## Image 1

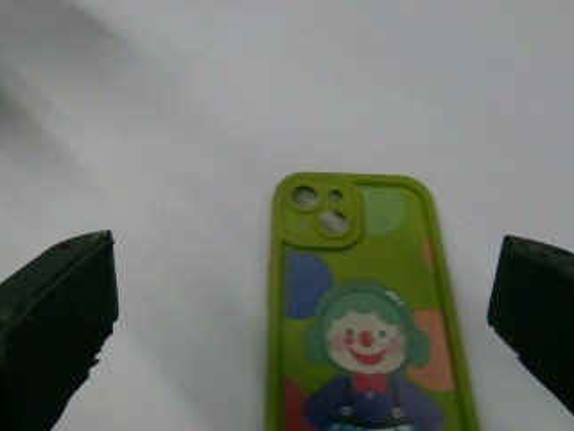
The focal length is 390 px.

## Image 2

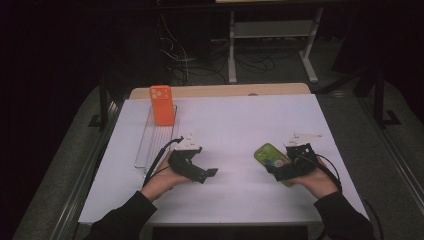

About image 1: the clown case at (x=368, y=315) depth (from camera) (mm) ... 156
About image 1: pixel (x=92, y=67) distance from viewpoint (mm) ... 238
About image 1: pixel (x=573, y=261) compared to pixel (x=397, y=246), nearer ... pixel (x=573, y=261)
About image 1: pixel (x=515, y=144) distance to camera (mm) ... 218
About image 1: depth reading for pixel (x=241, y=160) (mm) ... 205
